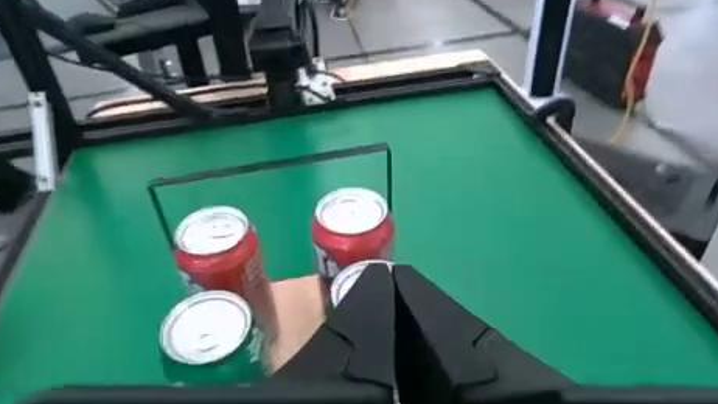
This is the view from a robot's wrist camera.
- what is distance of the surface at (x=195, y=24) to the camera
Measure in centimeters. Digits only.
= 108.2
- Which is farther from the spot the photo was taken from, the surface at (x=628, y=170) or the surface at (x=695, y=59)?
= surface at (x=695, y=59)
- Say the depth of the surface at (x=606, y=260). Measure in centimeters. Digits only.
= 55.2
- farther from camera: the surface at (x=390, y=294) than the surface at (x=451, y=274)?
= no
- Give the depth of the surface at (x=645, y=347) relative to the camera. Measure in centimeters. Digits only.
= 46.3
